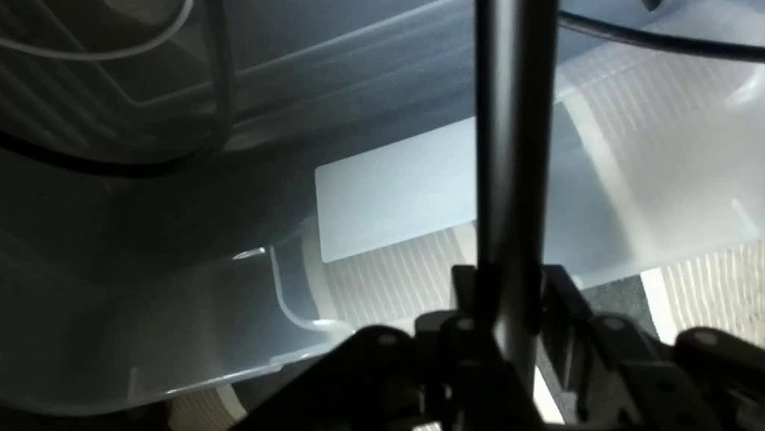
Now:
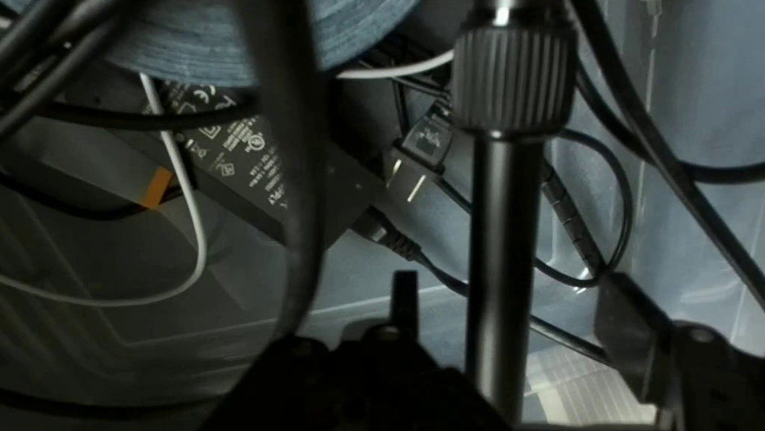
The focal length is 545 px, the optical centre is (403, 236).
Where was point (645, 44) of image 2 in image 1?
out of view
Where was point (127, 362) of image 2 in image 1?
[143, 125]
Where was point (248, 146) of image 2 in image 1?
out of view
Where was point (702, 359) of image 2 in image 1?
on the gripper
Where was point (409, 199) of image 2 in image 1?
out of view
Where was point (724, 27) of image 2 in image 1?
out of view
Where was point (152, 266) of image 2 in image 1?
[140, 4]
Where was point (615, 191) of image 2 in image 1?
out of view
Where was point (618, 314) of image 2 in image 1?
on the gripper
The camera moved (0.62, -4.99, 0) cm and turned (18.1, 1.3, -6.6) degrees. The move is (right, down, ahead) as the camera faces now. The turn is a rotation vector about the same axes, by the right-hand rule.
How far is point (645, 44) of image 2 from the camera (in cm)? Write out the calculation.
In image 1: out of view, so can't triangulate
Estimated depth ≈ 22.1 cm
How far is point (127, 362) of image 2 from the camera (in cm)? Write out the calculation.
In image 1: (143, 125)
Lens distortion: small
Without the rotation = (143, 125) rotated by (-18.1, -1.3, 6.6) degrees = (138, 269)
Parallax in y = 269 - 362 = -93 px
Pixels from centre = 269 - 236 = 33 px
Depth = (focal length × move down - pixels from centre × move ahead) / parallax = (545 × (-4.99) - 33 × 0) / (-93) = (-2719.55 - 0) / (-93) = -2719.55 / (-93) = 29.2 cm
